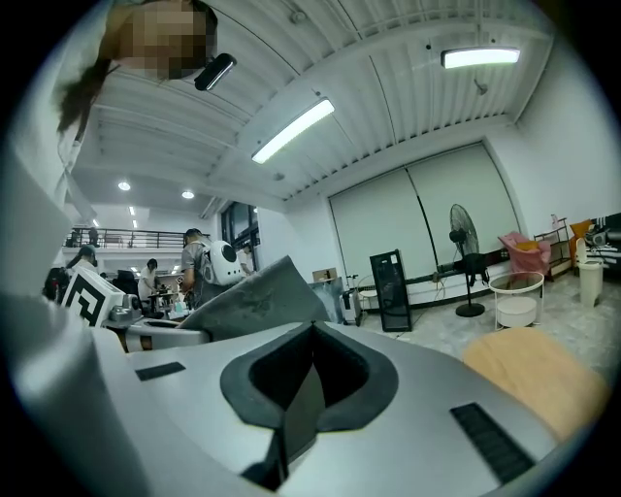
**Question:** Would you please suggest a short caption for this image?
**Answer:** Fisheye view of a busy indoor workspace

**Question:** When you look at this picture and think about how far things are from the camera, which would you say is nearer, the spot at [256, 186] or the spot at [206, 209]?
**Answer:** the spot at [256, 186]

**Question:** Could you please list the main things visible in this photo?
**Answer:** The photo shows a grey gripper, a standing fan, a round white-framed side table, a pink chair, a tall black panel, a black-and-white marker, and several people in a large room.

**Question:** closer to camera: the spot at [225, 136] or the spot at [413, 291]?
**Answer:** the spot at [225, 136]

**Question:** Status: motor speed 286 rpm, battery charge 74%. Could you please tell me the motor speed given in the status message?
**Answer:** The motor speed is given as 286 rpm.

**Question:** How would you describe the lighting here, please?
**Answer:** Bright artificial light from ceiling fixtures

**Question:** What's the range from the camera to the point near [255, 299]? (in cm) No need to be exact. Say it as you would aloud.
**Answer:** twenty centimetres

